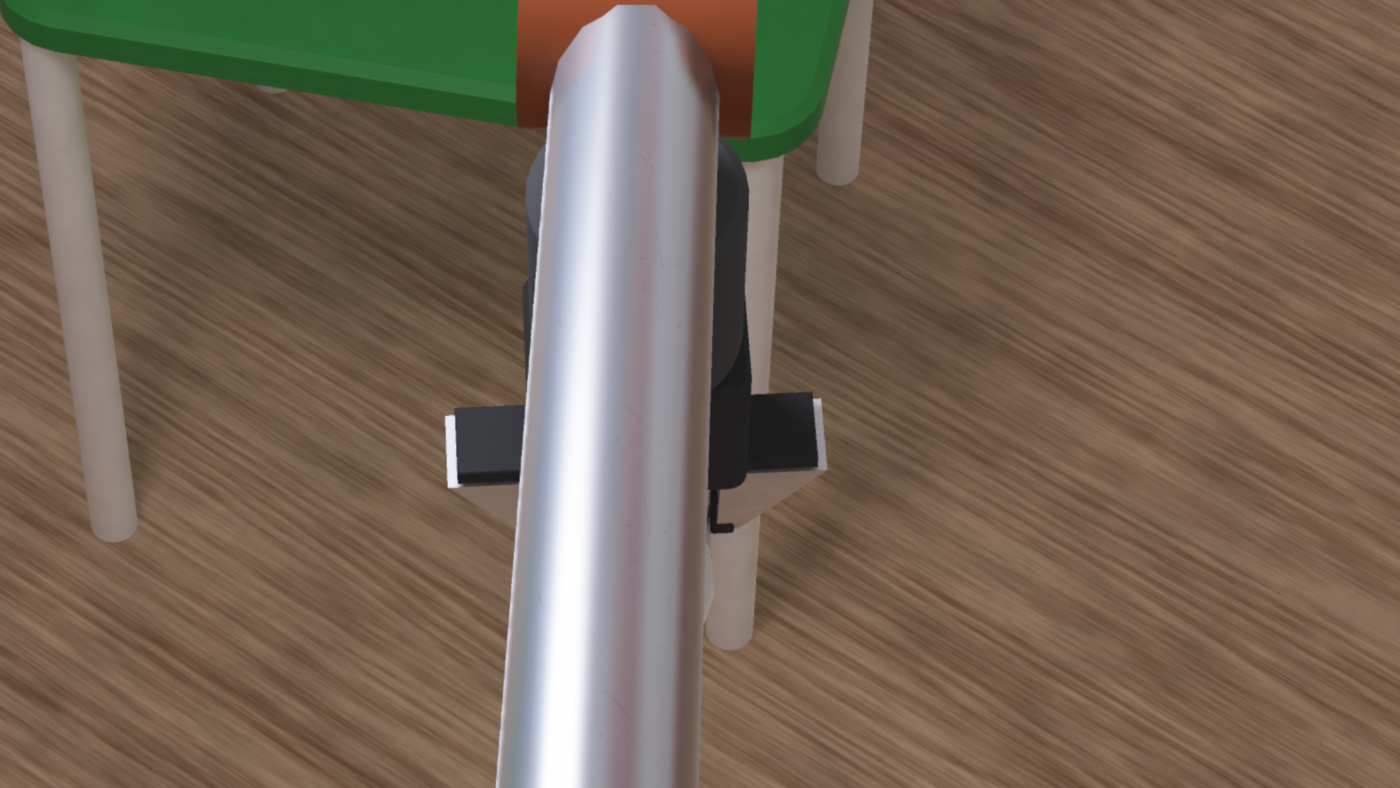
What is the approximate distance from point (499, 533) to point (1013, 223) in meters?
0.42

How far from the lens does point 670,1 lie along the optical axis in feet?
3.16

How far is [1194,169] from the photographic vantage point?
2.67m

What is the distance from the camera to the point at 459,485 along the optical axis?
1.15m

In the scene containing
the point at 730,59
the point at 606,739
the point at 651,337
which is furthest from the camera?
the point at 730,59

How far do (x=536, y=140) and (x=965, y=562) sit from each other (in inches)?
17.06

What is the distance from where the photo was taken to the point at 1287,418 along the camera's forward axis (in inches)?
100.16

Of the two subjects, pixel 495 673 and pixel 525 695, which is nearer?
pixel 525 695

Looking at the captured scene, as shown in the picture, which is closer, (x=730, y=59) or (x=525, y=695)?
(x=525, y=695)

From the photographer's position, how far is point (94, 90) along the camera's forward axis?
269.1cm

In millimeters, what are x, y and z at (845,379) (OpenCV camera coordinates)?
(91, -9, 2554)

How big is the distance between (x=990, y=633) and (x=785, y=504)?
0.15m

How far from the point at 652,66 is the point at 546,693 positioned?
197mm

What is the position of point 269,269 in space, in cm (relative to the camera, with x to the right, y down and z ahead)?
(-27.5, -8.0, 259.8)

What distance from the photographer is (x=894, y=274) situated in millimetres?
2610

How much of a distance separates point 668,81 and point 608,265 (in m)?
0.07

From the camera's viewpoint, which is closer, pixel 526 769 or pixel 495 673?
pixel 526 769

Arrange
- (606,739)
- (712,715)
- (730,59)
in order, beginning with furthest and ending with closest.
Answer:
(712,715) → (730,59) → (606,739)

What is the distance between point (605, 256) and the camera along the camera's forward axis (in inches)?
35.33

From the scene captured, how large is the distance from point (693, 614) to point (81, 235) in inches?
57.29

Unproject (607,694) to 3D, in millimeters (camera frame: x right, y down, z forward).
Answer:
(-18, 59, 802)

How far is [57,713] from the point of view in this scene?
2.38 metres

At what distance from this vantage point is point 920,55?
8.965 feet
